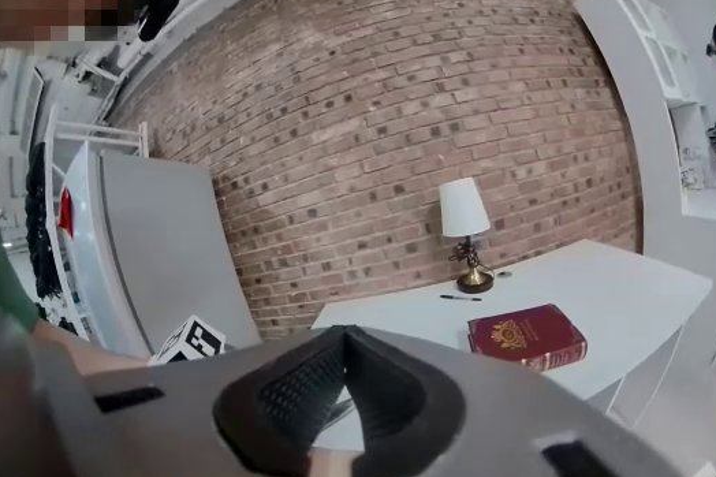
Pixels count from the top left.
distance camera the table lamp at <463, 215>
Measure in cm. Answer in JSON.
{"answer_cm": 57.8}
